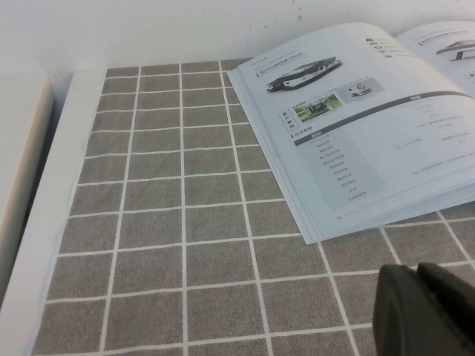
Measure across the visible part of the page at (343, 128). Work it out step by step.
Physical size ≈ 20.0 cm
Opposite edges: (269, 161), (450, 81)
Apparent size = √((450 - 269)² + (161 - 81)²) = 198 px
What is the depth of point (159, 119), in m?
0.478
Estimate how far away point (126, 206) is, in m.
0.376
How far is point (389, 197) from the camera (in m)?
0.350
